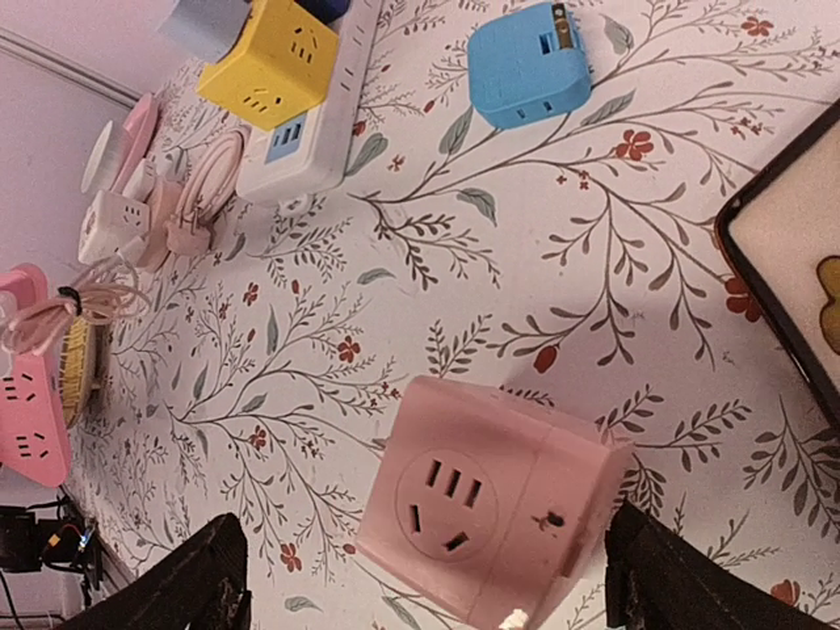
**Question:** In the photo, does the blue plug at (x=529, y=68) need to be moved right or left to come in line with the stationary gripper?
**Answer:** left

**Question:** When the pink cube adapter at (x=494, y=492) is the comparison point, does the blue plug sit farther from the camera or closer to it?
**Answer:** farther

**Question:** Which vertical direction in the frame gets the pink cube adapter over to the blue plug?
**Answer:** up

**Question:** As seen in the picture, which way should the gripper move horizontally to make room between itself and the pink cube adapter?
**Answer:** left

